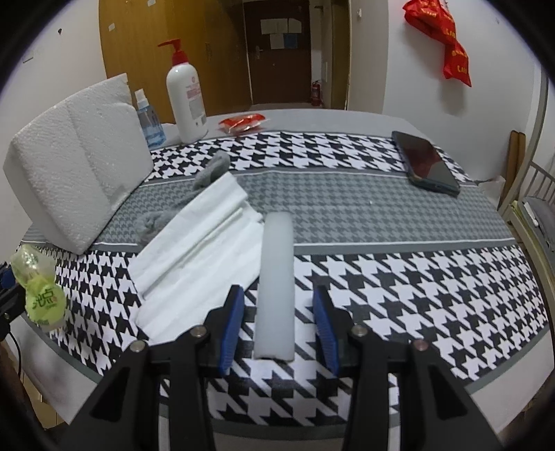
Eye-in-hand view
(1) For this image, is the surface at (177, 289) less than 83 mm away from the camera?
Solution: No.
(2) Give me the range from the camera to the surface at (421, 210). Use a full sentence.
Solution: The distance from the camera to the surface at (421, 210) is 181 mm.
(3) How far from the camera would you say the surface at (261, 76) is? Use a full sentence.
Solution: The surface at (261, 76) has a depth from the camera of 2871 mm.
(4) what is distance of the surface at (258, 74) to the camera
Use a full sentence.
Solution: The surface at (258, 74) has a depth from the camera of 2839 mm.
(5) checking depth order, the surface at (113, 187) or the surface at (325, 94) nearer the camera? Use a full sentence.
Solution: Out of the surface at (113, 187) and the surface at (325, 94), closest to the camera is the surface at (113, 187).
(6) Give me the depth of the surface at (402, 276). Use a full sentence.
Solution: Seen from the camera, the surface at (402, 276) lies at a depth of 136 mm.
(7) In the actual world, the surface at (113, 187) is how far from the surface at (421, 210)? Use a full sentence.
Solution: The 3D distance between the surface at (113, 187) and the surface at (421, 210) comes to 352 mm.
